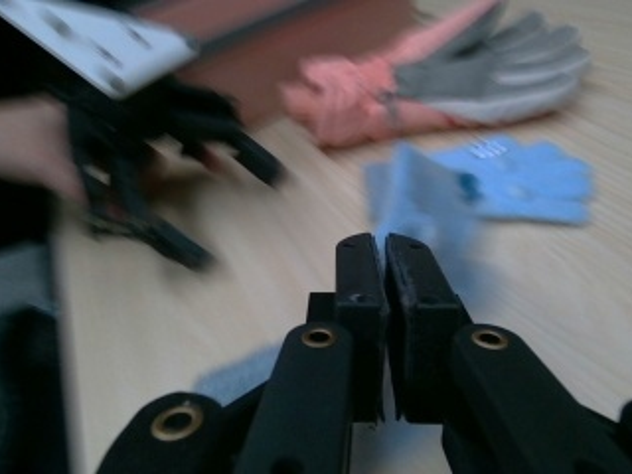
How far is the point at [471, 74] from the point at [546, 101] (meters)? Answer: About 0.06 m, straight-line.
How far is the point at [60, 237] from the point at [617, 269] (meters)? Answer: About 0.39 m, straight-line.
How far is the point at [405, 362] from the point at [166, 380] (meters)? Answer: About 0.19 m, straight-line.
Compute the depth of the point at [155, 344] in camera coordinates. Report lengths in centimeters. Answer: About 25 cm from the camera.
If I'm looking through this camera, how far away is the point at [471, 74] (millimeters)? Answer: I'd estimate 303 mm.
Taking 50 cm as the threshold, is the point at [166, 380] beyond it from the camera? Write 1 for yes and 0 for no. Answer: 0
